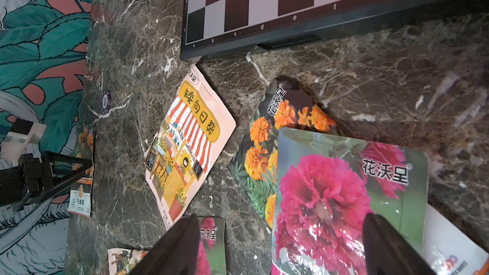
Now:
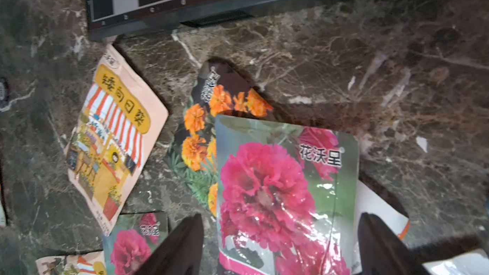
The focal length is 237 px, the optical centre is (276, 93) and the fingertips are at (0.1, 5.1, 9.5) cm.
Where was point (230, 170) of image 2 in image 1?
[290, 180]
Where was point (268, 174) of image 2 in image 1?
[328, 187]
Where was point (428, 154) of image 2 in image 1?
out of view
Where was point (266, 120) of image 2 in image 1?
[328, 134]
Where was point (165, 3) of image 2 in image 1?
[246, 28]
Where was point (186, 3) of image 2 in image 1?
[264, 28]
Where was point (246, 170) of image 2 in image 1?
[306, 182]
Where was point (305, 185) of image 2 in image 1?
[368, 201]
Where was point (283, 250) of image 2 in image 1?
[340, 270]
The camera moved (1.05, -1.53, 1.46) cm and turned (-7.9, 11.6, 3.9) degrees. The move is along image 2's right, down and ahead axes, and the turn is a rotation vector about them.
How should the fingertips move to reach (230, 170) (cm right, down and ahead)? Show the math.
In image 1: (290, 180)
Lens distortion: small
With the camera's turn undone = (290, 180) rotated by (7.9, -11.6, -3.9) degrees = (247, 145)
Parallax in y = 145 - 170 = -25 px
Pixels from centre = 145 - 93 = 52 px
Depth = (focal length * move down - pixels from centre * move ahead) / parallax = (237 * (-1.53) - 52 * 1.46) / (-25) = (-362.61 - 75.92) / (-25) = -438.53 / (-25) = 17.5 cm
Right of the camera ~ -3.4 cm
Down from the camera ~ 5.3 cm
From the fingertips = (right, down, depth) - fingertips = (-3.4, 5.3, 17.5) - (0.1, 5.1, 9.5) = (-3.5, 0.2, 8.0) cm
Between the fingers? no
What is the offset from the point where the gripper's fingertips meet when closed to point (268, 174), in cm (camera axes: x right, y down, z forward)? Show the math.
In image 1: (328, 187)
Lens distortion: small
With the camera's turn undone = (328, 187) rotated by (7.9, -11.6, -3.9) degrees = (283, 147)
Parallax in y = 147 - 174 = -27 px
Pixels from centre = 147 - 93 = 54 px
Depth = (focal length * move down - pixels from centre * move ahead) / parallax = (237 * (-1.53) - 54 * 1.46) / (-27) = (-362.61 - 78.84) / (-27) = -441.45 / (-27) = 16.3 cm
Right of the camera ~ -0.6 cm
Down from the camera ~ 5.2 cm
From the fingertips = (right, down, depth) - fingertips = (-0.6, 5.2, 16.3) - (0.1, 5.1, 9.5) = (-0.7, 0.1, 6.8) cm
Between the fingers? no
